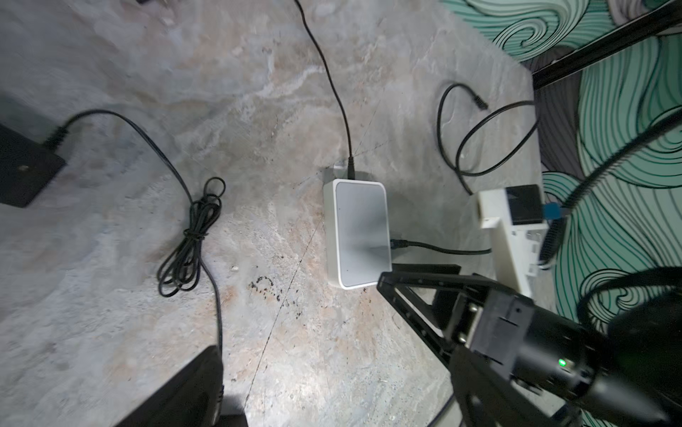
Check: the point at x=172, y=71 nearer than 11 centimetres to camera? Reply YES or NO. NO
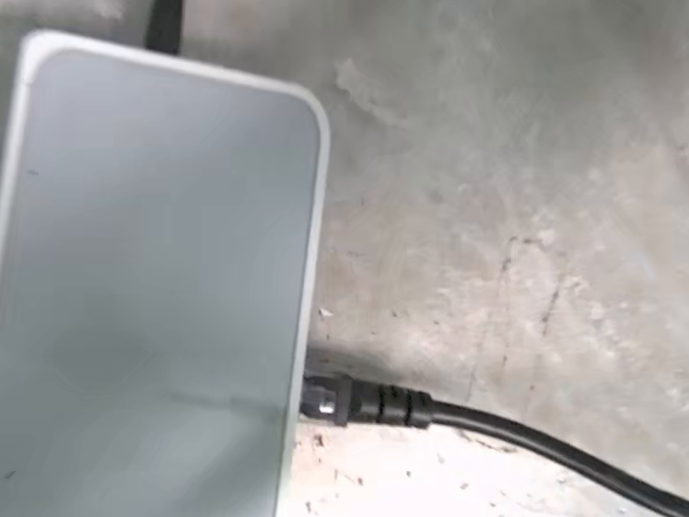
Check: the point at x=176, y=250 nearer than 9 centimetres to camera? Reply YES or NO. NO
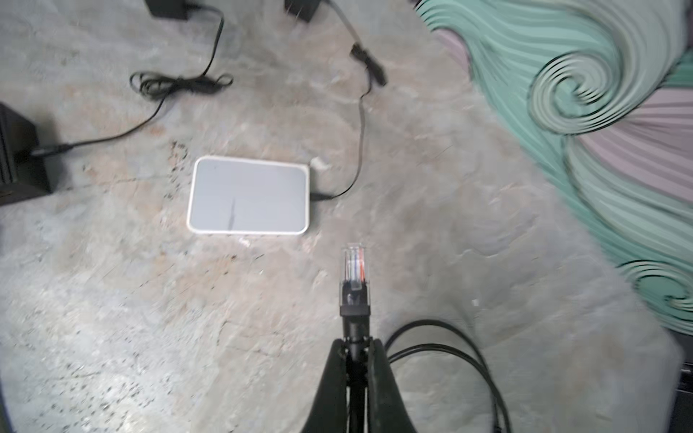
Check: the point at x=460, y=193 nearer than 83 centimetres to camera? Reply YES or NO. YES
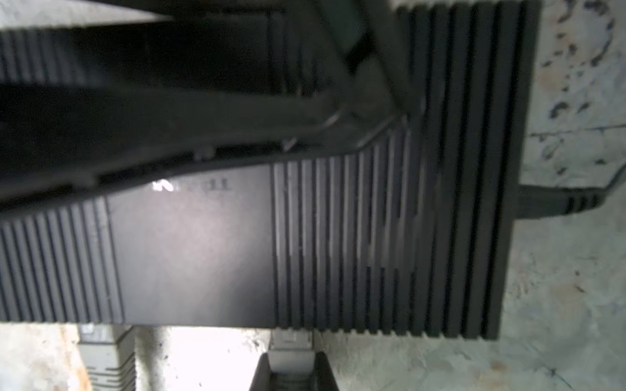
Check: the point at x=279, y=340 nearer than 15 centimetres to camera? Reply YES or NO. YES
